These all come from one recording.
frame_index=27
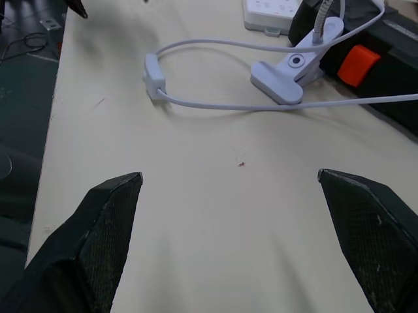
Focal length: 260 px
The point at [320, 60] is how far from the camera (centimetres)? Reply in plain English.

Relative to the camera, the point at [320, 60] sits at a depth of 32.1 cm.

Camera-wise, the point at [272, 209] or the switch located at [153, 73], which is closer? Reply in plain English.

In the comparison between the point at [272, 209] and the switch located at [153, 73], the closer to the camera is the point at [272, 209].

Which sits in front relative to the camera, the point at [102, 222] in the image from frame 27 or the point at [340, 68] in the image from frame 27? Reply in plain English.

Of the point at [340, 68] in the image from frame 27 and the point at [102, 222] in the image from frame 27, the one nearer the lens is the point at [102, 222] in the image from frame 27.

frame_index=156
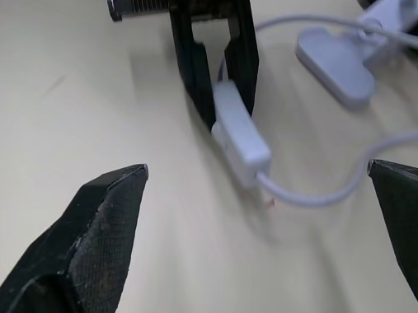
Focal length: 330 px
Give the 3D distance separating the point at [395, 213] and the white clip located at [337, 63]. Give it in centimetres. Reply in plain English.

Between the point at [395, 213] and the white clip located at [337, 63], the distance is 17.8 cm.

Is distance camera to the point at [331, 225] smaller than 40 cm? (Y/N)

Y

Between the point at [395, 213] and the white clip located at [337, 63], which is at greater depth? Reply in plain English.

Comparing the white clip located at [337, 63] and the point at [395, 213], the more distant object is the white clip located at [337, 63].

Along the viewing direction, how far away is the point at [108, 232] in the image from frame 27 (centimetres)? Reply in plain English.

Relative to the camera, the point at [108, 232] in the image from frame 27 sits at a depth of 7.0 cm.

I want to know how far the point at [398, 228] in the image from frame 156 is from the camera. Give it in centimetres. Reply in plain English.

From where the picture was taken, the point at [398, 228] in the image from frame 156 is about 8.5 cm away.

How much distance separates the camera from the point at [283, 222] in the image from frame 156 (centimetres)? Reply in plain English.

The point at [283, 222] in the image from frame 156 appears at a camera distance of 19.0 cm.

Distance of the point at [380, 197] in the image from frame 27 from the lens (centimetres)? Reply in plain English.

From the look of it, the point at [380, 197] in the image from frame 27 is 7.1 cm from the camera.

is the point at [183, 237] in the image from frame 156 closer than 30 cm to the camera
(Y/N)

Y

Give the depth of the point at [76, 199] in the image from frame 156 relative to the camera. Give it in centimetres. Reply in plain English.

The point at [76, 199] in the image from frame 156 has a depth from the camera of 7.5 cm.

